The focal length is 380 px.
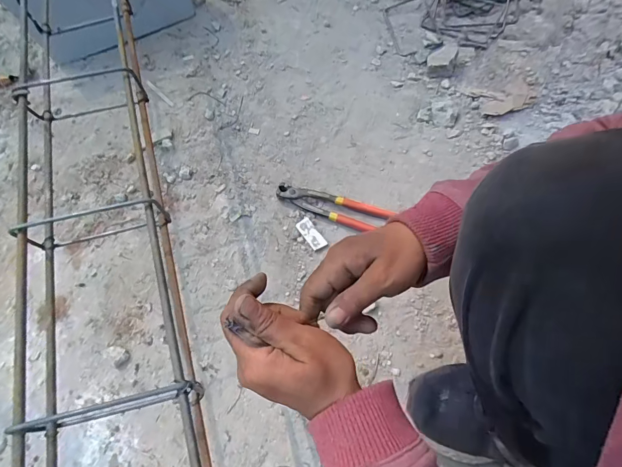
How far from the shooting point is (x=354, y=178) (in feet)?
2.171

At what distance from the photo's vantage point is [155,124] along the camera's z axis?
2.533 feet

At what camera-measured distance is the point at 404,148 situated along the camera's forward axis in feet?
2.255

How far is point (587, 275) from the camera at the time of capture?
0.160 metres

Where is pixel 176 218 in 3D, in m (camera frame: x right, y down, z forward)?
(-0.232, -0.025, 0.656)

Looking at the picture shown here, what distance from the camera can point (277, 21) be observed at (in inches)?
33.61

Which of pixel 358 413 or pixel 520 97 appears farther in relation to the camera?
pixel 520 97

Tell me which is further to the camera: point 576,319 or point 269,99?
point 269,99

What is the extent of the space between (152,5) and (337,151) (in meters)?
0.552

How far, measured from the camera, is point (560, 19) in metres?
0.766

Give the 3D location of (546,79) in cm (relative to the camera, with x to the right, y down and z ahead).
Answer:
(44.4, -28.9, 71.7)

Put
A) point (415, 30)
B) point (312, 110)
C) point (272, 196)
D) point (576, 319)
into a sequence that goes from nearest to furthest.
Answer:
point (576, 319) → point (272, 196) → point (312, 110) → point (415, 30)

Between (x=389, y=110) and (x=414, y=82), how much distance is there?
0.288 ft

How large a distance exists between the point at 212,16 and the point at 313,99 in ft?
1.213

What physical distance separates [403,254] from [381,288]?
3.0cm

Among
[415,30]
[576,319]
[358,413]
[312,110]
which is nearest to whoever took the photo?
[576,319]

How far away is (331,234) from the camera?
2.038 ft

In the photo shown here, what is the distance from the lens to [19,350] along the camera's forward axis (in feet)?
1.094

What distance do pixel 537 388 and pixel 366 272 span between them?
134 mm

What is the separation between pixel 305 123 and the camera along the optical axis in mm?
725

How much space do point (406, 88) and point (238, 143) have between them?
0.346m

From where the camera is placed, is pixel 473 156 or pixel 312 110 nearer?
pixel 473 156

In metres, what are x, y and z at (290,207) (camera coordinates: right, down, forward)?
(-0.034, -0.043, 0.638)
